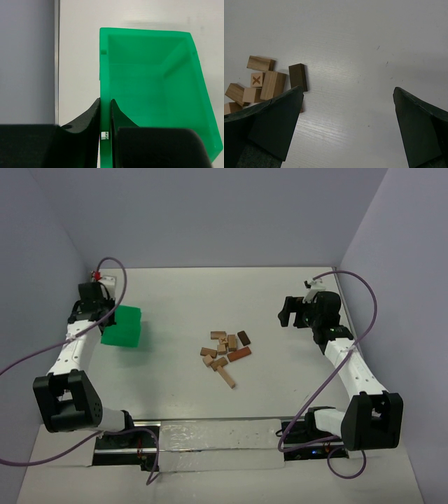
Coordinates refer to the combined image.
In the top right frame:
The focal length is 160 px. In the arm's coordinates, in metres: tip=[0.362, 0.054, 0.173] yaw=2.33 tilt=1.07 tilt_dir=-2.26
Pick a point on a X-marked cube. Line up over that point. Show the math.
X-marked cube: at (256, 80)
Where the gripper would land: (369, 95)
Error right in the picture ~ -0.229 m
Error up in the picture ~ 0.030 m
Picture right, in the arm's axes = (cos(yaw), sin(yaw)) = (cos(2.33), sin(2.33)) = (-0.688, 0.725)
Picture up, in the arm's axes = (-sin(yaw), cos(yaw)) = (-0.725, -0.688)
Move = error right * picture right + error up * picture up = -0.229 * (-0.688, 0.725) + 0.030 * (-0.725, -0.688) = (0.136, -0.187) m
Goal = tip + move = (0.362, 0.054) + (0.136, -0.187) = (0.498, -0.133) m
Length of the move = sqrt(0.136**2 + (-0.187)**2) = 0.231 m
Lined up already (within 0.02 m)? 0.231 >= 0.02, so no
